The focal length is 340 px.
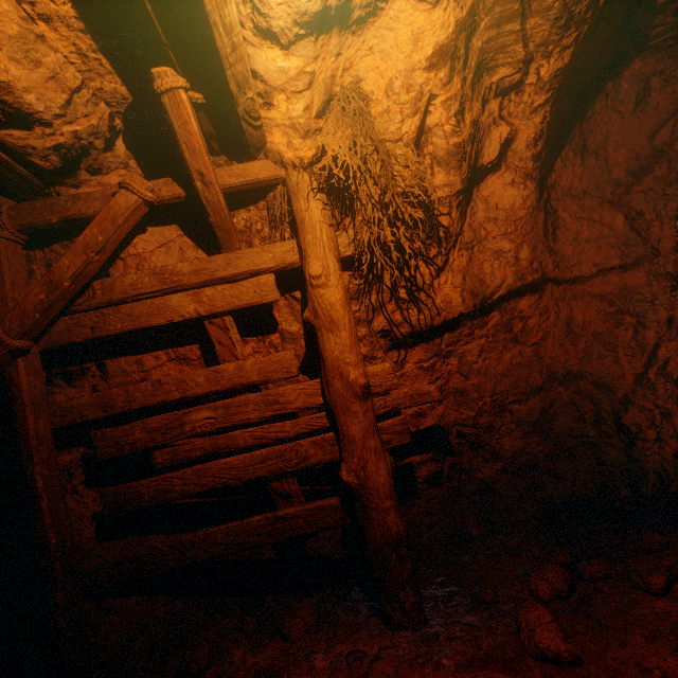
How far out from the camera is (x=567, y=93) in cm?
321

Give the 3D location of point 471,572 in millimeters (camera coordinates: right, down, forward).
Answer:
(1245, 2187, 3174)

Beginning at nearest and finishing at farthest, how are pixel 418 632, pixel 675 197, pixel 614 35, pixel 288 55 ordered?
pixel 288 55 < pixel 418 632 < pixel 614 35 < pixel 675 197

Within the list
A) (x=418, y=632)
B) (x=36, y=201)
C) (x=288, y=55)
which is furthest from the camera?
(x=36, y=201)

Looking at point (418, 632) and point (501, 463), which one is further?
point (501, 463)

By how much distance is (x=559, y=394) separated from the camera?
390cm

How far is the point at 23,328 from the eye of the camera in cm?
259

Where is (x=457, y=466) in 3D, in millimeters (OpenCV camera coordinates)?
(1330, 1437, 3816)

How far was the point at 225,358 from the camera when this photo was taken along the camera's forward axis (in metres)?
3.07

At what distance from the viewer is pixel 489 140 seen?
329 centimetres

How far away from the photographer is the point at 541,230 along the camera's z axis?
3.66 metres

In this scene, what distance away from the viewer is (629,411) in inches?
149

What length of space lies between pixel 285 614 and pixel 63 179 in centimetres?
426

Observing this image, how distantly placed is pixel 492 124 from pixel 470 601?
429 cm

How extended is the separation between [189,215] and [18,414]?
2.22 meters

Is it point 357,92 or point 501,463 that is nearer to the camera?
point 357,92

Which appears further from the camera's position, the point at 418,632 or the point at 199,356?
the point at 199,356

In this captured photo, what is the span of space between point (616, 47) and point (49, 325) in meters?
5.87

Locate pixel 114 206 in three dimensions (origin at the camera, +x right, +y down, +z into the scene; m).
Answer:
(-1.79, -1.06, 2.71)

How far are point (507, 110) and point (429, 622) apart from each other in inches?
175

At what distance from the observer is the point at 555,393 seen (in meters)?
3.86

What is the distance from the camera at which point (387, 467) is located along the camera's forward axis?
276 centimetres

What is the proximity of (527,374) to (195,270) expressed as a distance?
3518mm
